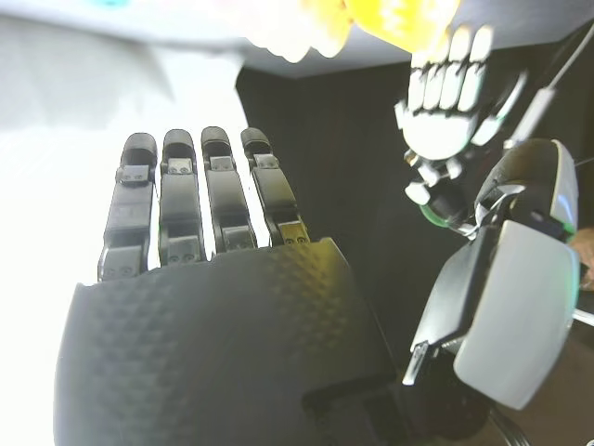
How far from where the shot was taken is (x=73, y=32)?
0.342 m
